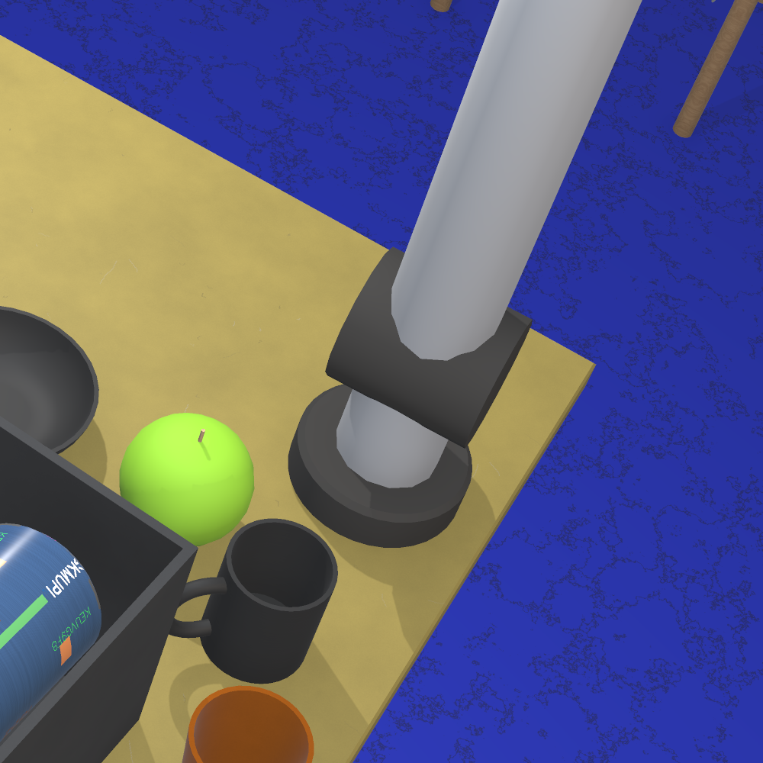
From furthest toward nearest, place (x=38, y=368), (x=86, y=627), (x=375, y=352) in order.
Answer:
(x=38, y=368) → (x=375, y=352) → (x=86, y=627)

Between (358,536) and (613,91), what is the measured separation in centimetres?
178.3

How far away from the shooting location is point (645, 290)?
2886mm

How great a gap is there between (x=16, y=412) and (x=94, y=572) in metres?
0.226

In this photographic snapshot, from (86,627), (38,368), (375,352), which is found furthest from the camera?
(38,368)

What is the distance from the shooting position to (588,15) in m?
1.148

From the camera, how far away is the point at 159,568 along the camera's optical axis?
1233 mm

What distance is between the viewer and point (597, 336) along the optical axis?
2807mm

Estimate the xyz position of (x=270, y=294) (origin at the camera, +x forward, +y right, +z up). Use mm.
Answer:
(1597, -78, 62)

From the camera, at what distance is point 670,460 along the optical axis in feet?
8.854

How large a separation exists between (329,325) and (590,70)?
451 mm

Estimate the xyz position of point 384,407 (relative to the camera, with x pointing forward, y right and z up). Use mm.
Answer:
(1414, 2, -16)

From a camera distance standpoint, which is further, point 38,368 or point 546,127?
point 38,368

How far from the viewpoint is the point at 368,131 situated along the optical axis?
2.945m

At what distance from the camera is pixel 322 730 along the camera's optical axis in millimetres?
1366

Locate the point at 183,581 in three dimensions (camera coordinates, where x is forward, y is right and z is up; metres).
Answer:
(1.230, -0.107, -0.109)

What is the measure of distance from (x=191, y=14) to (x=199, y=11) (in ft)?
0.049

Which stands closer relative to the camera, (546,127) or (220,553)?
(546,127)

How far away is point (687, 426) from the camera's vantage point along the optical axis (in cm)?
274.4

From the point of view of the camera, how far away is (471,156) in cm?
124.6

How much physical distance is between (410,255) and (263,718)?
0.285 metres

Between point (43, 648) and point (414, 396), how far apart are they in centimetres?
31.1

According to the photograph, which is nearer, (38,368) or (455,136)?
(455,136)
